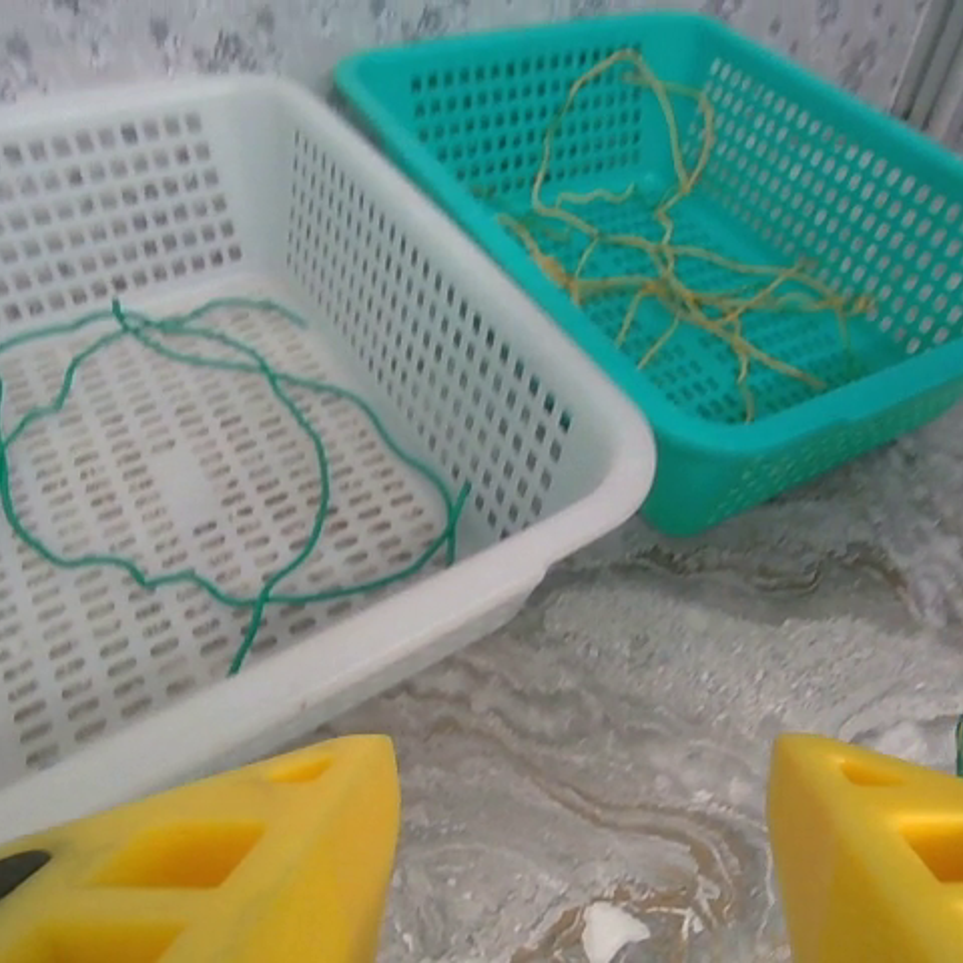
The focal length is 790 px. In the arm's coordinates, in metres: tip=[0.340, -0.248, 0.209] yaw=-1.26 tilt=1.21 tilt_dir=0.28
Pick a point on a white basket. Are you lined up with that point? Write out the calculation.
White basket: at (77, 693)
Spot straight below the gripper: below the picture
Gap right in the picture ≈ -0.171 m
Gap up in the picture ≈ 0.102 m
Picture right, in the arm's axes = (cos(yaw), sin(yaw)) = (cos(-1.26), sin(-1.26)) = (0.306, -0.952)
Picture up, in the arm's axes = (-sin(yaw), cos(yaw)) = (0.952, 0.306)
Move = gap right · picture right + gap up · picture up = -0.171 · (0.306, -0.952) + 0.102 · (0.952, 0.306) = (0.045, 0.194) m
Target = tip + move = (0.340, -0.248) + (0.045, 0.194) = (0.385, -0.054) m
Length of the move = √(0.045² + 0.194²) = 0.199 m
Lined up (within 0.02 m)? 0.199 ≥ 0.02, so no
